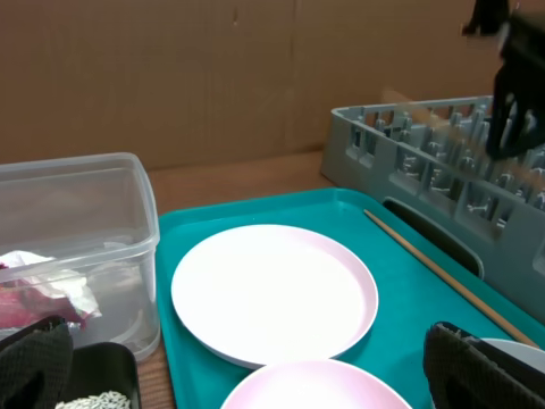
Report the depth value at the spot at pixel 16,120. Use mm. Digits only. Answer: 489
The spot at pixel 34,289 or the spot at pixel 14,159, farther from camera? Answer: spot at pixel 14,159
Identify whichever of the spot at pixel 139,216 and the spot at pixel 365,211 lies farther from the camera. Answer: spot at pixel 365,211
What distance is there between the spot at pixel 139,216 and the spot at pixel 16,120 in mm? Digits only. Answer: 292
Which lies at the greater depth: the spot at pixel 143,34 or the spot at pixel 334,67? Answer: spot at pixel 334,67
